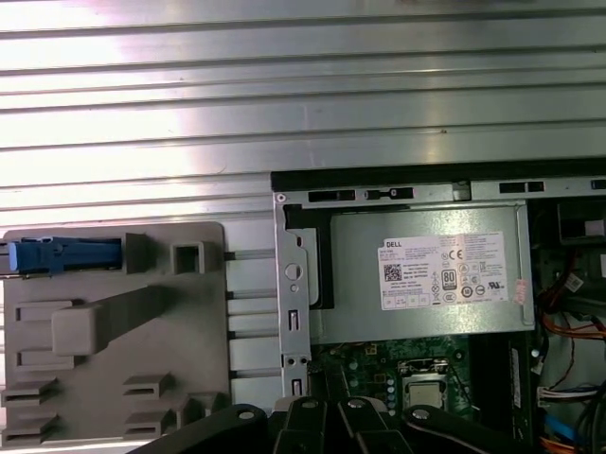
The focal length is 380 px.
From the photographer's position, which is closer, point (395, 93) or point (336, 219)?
point (336, 219)

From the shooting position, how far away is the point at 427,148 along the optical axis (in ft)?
1.273

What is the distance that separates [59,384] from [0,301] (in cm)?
10.4

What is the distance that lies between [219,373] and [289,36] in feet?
1.154

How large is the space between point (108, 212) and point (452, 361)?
373mm

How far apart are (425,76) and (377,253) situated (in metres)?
0.258

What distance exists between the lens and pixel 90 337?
23.1cm

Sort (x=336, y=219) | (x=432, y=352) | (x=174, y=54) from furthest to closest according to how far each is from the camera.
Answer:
(x=174, y=54)
(x=432, y=352)
(x=336, y=219)

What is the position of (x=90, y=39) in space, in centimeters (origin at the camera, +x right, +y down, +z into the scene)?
(-22.0, -19.9, 38.3)

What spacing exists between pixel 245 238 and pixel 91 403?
221mm

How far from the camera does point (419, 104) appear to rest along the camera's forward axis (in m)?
0.390

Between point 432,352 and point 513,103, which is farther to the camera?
point 513,103

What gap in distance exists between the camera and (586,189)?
0.218 metres

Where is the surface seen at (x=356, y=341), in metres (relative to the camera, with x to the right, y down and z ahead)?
(0.031, 0.065, 0.222)

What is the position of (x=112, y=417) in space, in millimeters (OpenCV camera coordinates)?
(-188, 183, 364)

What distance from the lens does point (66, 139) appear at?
14.96 inches

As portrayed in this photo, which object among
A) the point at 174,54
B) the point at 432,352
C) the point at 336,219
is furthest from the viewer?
the point at 174,54

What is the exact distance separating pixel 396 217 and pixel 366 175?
32 mm

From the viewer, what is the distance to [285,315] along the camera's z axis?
0.678 feet

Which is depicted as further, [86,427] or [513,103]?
[513,103]

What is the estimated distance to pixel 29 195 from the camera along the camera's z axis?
377 millimetres

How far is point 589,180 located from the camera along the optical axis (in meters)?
0.218

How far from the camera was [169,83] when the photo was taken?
0.384 metres
